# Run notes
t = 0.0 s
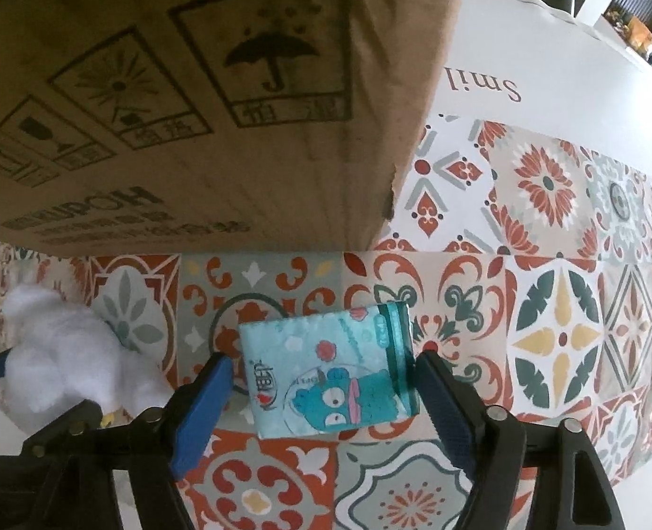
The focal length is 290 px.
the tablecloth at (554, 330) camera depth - 0.130 meters
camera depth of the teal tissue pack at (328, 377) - 0.110 meters
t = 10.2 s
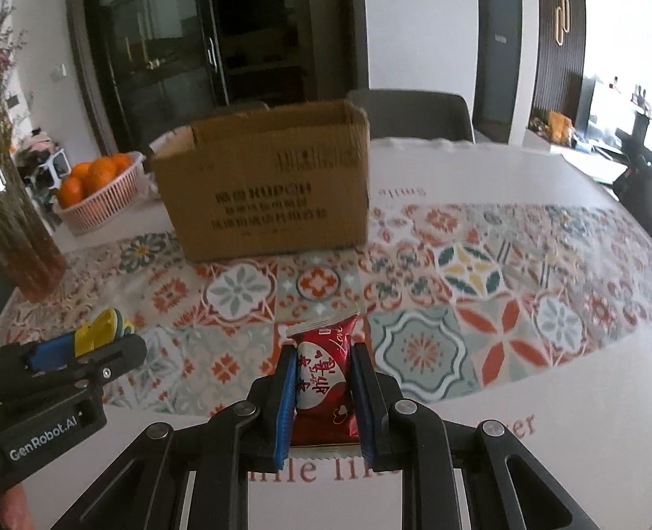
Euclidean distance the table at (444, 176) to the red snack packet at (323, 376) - 0.494 meters
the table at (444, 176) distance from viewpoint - 0.493 meters
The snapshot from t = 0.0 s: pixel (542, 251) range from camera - 0.138 meters
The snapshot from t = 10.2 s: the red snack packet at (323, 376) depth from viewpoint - 0.103 meters
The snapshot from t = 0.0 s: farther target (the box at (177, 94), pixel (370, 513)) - Pixel (370, 513)
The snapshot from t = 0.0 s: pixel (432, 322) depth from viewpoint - 0.138 meters
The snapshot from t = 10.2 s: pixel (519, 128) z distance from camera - 2.142 meters
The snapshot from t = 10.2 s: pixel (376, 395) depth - 0.082 meters
